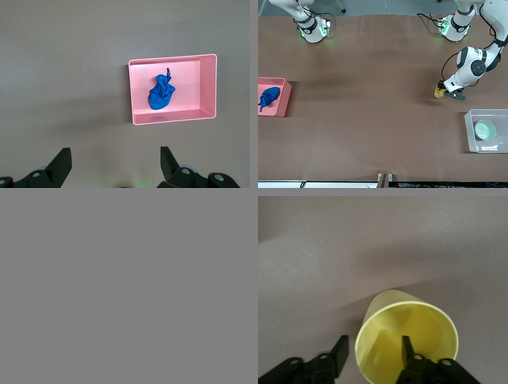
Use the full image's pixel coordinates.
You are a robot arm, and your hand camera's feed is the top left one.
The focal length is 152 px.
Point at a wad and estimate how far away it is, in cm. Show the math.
Position in the image: (161, 93)
Edge pixels: (154, 109), (169, 73)
Size in pixels = sqrt((169 - 154)^2 + (109 - 73)^2) = 39 px
Real size: about 16.5 cm
Depth = focal length * real size / size in pixels = 152 * 16.5 / 39 = 64.3 cm
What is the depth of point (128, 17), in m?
0.59
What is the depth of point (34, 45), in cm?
60.0
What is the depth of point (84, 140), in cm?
67.1
